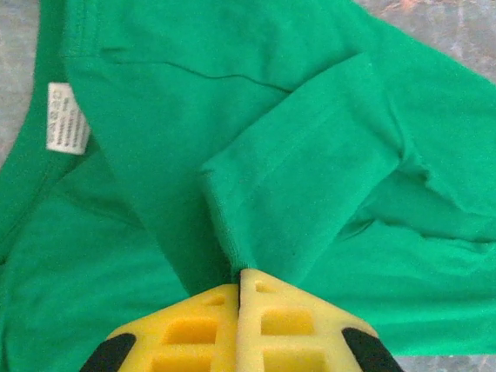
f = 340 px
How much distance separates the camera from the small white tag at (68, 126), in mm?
162 mm

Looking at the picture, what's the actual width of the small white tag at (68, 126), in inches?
0.6 in

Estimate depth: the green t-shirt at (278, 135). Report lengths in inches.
7.9 in

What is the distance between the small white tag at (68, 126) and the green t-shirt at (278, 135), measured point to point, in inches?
4.4 in

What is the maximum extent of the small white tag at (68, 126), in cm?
3.2 cm

